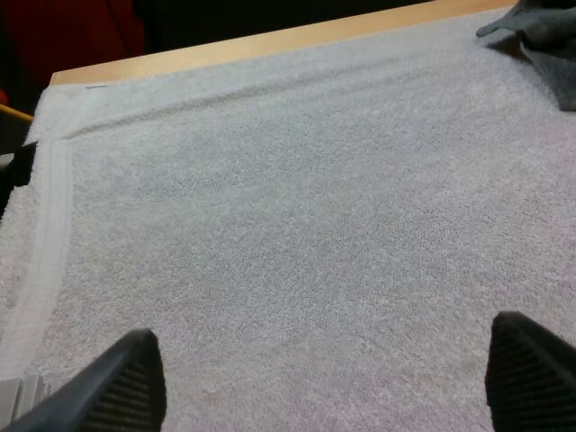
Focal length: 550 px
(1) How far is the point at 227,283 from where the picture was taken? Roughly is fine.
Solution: approximately 40 cm
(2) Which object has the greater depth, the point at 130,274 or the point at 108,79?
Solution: the point at 108,79
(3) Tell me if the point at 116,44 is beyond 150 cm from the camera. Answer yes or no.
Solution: no
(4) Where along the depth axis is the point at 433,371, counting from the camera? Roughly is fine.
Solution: approximately 33 cm
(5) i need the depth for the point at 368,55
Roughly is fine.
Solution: approximately 59 cm
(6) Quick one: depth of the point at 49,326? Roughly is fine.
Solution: approximately 39 cm
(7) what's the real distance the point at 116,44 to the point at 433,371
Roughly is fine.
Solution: approximately 105 cm
